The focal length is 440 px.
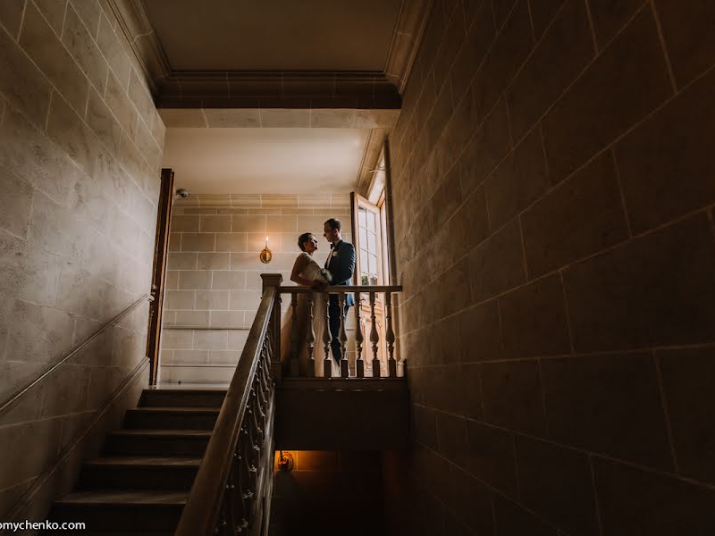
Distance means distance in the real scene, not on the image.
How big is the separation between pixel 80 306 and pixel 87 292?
12 cm

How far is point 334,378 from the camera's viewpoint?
11.7 ft

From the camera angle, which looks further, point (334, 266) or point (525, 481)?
point (334, 266)

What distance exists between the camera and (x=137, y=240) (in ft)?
11.8

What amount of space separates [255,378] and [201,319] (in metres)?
4.04

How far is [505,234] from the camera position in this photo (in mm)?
1924

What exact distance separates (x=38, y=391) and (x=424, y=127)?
9.71 feet

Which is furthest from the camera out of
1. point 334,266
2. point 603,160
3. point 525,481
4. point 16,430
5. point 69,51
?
point 334,266

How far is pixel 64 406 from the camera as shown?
8.28 ft

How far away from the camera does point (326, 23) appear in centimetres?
362

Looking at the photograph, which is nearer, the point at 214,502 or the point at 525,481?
the point at 214,502

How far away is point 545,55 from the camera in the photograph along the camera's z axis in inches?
64.4

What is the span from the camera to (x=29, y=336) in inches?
86.8

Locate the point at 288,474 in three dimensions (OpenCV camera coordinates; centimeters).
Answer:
(-80, 239, 503)

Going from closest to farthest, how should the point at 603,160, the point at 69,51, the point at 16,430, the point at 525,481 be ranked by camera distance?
the point at 603,160 → the point at 525,481 → the point at 16,430 → the point at 69,51

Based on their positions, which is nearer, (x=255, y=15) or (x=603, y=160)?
(x=603, y=160)

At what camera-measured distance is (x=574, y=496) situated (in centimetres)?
145

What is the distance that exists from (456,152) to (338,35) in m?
1.94

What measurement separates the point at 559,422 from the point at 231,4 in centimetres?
362

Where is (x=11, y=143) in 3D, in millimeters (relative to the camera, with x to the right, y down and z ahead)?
(-1681, -605, 2066)

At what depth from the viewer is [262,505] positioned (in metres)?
2.50

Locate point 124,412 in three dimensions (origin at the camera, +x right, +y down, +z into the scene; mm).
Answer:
(-1802, 1116, 3323)

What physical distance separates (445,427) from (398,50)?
10.1 ft
